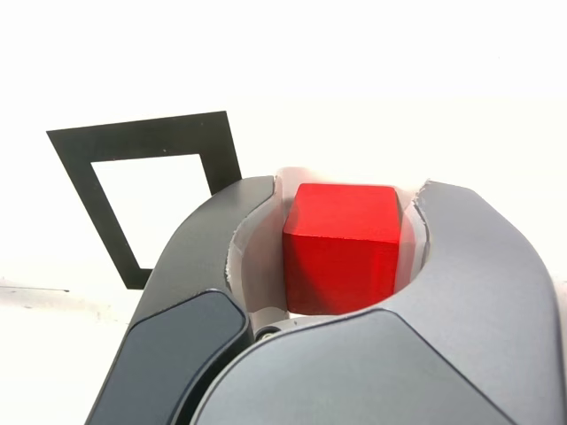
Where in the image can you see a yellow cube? yellow cube not found
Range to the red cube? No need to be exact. about 11 centimetres
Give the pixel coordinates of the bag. bag not found
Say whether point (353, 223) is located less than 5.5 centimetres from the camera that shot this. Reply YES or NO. NO
